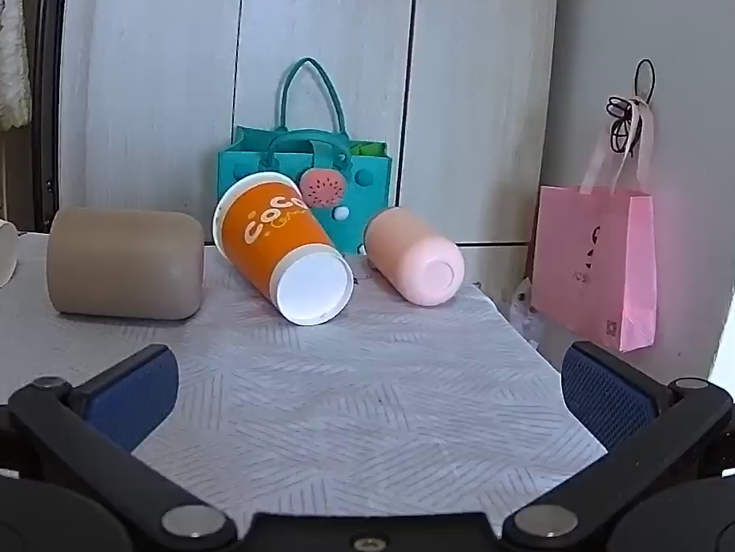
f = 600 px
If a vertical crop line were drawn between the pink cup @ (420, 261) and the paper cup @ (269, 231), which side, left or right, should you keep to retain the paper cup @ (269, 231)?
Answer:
left
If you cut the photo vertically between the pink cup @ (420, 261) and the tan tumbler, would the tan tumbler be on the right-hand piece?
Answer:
no
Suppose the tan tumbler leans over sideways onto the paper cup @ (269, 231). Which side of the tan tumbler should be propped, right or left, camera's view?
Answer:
right
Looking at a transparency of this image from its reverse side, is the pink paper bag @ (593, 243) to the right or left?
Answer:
left
